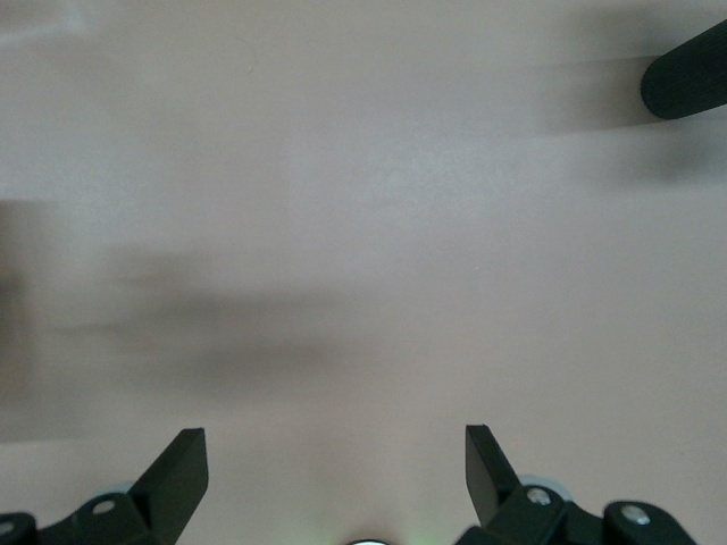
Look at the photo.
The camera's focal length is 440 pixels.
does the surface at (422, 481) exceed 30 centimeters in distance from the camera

Yes

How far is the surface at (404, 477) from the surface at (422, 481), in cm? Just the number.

3.0

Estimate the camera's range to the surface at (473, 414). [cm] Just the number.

71.4

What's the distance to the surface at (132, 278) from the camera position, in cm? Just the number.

68.8

